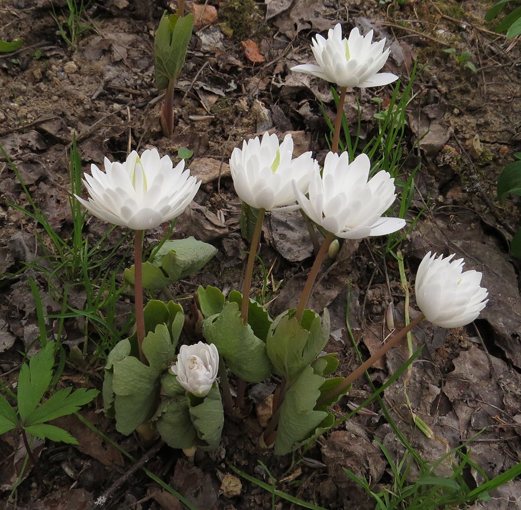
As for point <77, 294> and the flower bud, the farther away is point <77, 294>.
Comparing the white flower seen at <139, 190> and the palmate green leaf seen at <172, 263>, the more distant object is the palmate green leaf.
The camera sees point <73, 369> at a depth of three hundred thirty-five millimetres.
